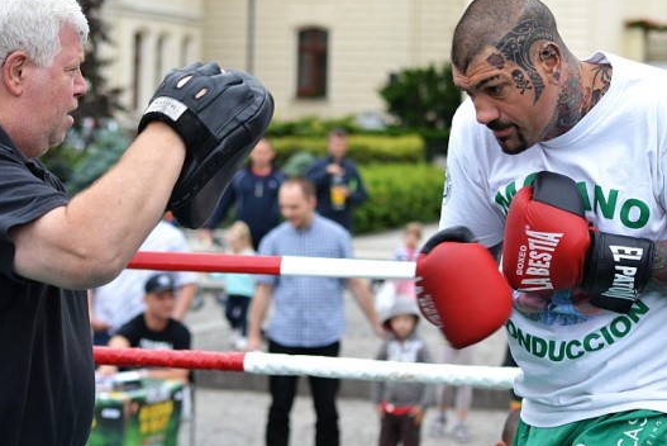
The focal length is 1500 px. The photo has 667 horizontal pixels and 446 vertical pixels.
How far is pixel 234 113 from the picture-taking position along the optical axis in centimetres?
267

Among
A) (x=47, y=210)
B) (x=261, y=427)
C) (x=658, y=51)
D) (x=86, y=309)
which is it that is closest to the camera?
(x=47, y=210)

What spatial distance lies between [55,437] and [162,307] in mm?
4504

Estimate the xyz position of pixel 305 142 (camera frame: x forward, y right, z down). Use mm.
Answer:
(28395, -526, -1517)

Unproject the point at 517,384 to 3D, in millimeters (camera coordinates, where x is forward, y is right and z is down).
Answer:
(3621, 441, 388)

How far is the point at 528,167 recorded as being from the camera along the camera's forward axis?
11.2 feet

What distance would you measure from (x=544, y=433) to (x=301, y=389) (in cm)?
681

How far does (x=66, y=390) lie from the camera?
2.89 m

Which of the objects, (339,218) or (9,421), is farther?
(339,218)

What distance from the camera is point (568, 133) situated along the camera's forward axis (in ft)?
10.9

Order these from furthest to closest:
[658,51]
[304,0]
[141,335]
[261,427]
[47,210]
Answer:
[304,0] > [658,51] > [261,427] > [141,335] > [47,210]

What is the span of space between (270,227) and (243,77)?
33.3ft

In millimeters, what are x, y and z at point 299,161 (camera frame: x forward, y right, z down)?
(17824, -405, -727)

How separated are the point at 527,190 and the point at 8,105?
46.0 inches

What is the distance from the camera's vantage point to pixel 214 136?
8.65ft

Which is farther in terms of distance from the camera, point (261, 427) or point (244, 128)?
point (261, 427)

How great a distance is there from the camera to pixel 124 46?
1632 inches

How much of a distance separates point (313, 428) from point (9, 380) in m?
6.58

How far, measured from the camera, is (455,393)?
30.5 ft

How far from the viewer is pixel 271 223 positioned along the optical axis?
42.2ft

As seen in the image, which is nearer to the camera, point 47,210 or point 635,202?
point 47,210

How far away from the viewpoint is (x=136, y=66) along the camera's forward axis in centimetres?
4331

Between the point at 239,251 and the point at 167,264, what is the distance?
7.51 metres
